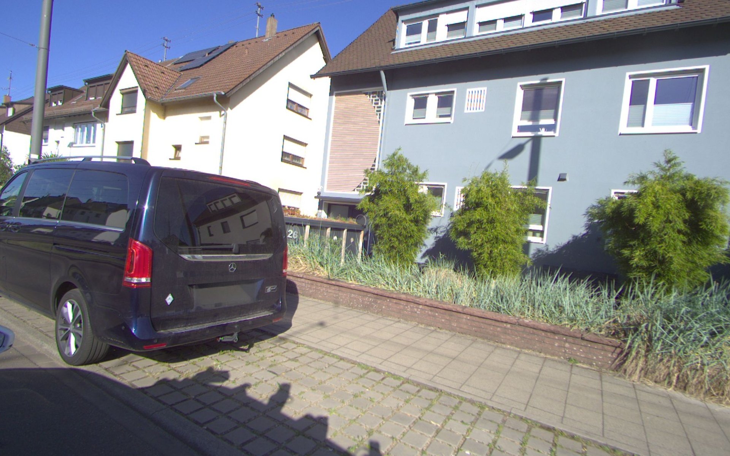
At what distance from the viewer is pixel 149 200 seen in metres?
3.05

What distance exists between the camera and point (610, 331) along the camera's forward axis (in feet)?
15.9

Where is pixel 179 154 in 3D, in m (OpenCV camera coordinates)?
(-9.87, -4.27, 19.78)

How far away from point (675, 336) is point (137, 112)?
2286 centimetres

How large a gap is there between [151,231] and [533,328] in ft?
15.0

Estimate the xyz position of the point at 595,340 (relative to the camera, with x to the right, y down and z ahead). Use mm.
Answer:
(2798, 1203, 4590)

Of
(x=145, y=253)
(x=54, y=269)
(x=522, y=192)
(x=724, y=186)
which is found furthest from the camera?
(x=522, y=192)

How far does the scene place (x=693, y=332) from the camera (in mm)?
4126

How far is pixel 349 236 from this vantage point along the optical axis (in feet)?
33.8

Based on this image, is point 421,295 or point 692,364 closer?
point 692,364

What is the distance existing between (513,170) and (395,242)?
4.08 m

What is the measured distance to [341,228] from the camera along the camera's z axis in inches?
389

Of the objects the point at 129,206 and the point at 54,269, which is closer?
the point at 129,206

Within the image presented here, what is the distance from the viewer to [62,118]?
2513 cm

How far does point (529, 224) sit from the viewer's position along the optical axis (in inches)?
362

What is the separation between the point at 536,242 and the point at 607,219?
8.39 ft

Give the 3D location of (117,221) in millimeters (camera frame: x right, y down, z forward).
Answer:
(-2016, -133, 3040)

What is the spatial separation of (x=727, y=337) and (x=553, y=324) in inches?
68.4

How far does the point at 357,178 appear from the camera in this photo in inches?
536

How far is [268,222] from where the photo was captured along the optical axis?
4.05 metres

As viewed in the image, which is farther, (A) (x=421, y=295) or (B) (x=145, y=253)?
(A) (x=421, y=295)

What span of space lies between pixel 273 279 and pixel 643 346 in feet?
14.0

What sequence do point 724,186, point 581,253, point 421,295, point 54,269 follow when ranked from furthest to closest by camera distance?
point 581,253, point 724,186, point 421,295, point 54,269
